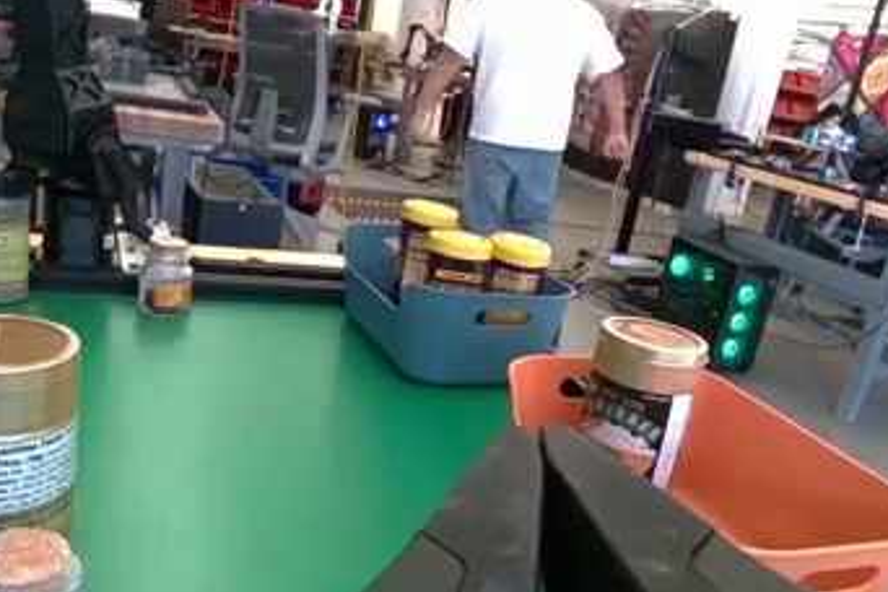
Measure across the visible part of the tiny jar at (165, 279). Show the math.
True size ≈ 7.0 cm
Edges: (162, 316), (170, 233)
Size in pixels = √((170 - 162)² + (316 - 233)²) = 83 px
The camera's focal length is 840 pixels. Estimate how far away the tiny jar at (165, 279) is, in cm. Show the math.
Distance = focal length · true size / size in pixels = 840 · 7.0 / 83 = 70.8 cm
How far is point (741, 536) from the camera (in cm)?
48.4
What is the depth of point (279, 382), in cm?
62.4
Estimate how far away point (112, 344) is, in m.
0.638
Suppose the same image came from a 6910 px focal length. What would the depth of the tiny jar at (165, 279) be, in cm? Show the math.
Distance = focal length · true size / size in pixels = 6910 · 7.0 / 83 = 582.8 cm
